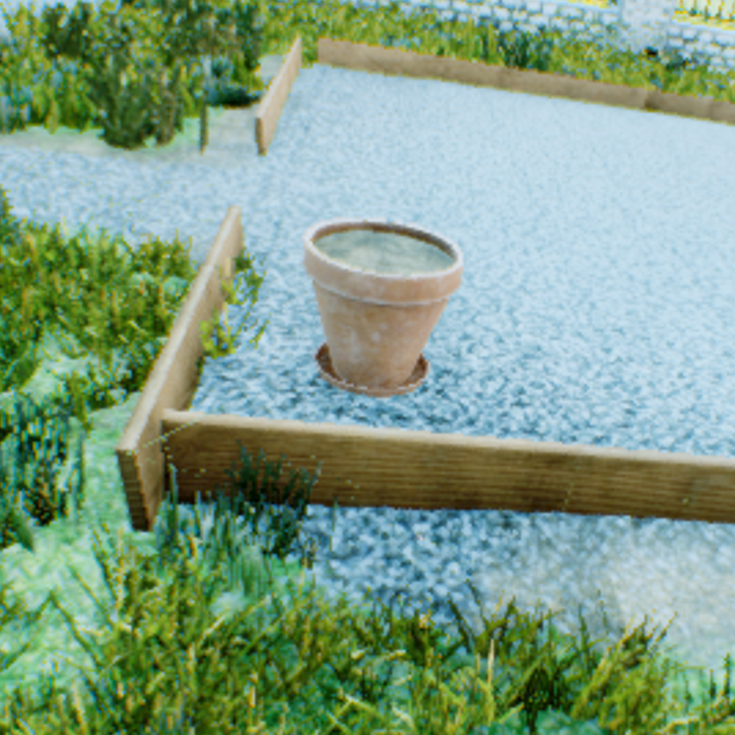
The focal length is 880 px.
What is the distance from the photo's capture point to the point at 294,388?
2941 millimetres

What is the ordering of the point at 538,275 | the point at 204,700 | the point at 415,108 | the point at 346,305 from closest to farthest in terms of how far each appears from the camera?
the point at 204,700 < the point at 346,305 < the point at 538,275 < the point at 415,108

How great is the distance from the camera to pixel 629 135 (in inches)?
268

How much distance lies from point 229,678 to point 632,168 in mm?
4965

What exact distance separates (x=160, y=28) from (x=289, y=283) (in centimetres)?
548

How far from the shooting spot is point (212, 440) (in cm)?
238

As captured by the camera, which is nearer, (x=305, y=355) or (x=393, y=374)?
(x=393, y=374)

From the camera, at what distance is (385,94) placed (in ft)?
23.5

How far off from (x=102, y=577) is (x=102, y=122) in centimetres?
403

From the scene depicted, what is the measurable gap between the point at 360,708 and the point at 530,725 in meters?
0.39

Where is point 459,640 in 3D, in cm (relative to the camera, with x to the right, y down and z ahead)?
(24, 67, 213)

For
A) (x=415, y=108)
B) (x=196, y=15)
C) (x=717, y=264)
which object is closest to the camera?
(x=717, y=264)

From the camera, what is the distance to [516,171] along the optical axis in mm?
5448

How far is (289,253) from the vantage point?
404 centimetres

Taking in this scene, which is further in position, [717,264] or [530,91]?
[530,91]

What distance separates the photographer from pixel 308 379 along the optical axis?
117 inches

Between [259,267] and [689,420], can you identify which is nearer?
[689,420]

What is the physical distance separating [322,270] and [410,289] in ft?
0.86

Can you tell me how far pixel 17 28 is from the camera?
755 cm

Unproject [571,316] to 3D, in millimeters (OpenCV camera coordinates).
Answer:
(848, -203, 3497)

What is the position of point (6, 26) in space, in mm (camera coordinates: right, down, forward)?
(-2914, -2825, 7931)

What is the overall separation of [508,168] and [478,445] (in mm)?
3493

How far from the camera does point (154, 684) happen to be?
1822mm
